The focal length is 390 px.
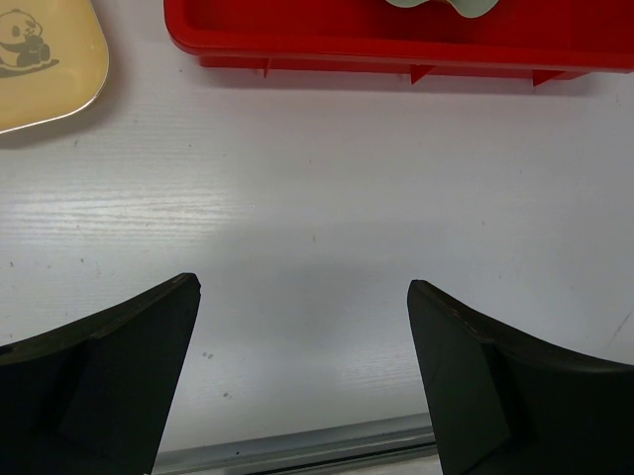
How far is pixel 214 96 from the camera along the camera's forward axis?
1.120ft

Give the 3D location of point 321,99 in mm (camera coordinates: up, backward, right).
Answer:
(133, -364, 4)

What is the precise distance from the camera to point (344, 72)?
0.369 meters

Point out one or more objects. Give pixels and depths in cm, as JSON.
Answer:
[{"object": "yellow plate", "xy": [45, 59], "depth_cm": 30.8}]

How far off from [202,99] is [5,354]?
305 mm

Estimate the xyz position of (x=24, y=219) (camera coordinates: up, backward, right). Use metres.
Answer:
(0.018, -0.308, -0.235)

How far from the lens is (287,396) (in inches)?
14.28

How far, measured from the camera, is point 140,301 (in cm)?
11.3

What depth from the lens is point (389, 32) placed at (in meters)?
0.378

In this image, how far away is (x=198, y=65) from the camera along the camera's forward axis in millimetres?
337

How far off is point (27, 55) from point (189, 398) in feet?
1.020

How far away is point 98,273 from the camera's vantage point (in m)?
0.322

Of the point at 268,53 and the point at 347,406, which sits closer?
the point at 268,53

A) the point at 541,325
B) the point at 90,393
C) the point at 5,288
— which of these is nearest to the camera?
the point at 90,393

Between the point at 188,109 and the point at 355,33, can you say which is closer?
the point at 188,109

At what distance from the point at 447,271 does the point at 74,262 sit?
344 millimetres

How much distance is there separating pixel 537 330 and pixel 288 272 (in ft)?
0.945

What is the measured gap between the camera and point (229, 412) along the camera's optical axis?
350 millimetres
